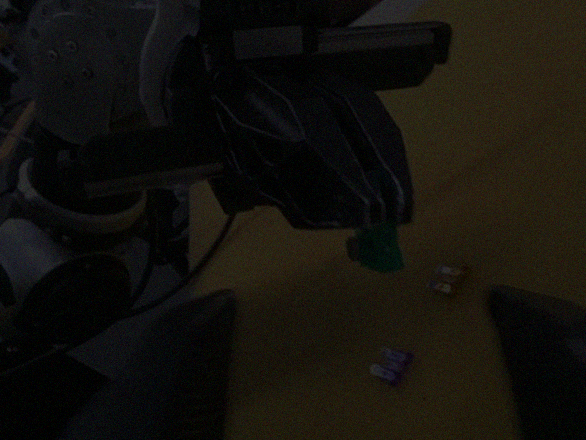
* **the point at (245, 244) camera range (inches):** 17.5
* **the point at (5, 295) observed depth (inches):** 12.4
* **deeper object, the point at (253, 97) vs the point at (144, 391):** point at (253, 97)
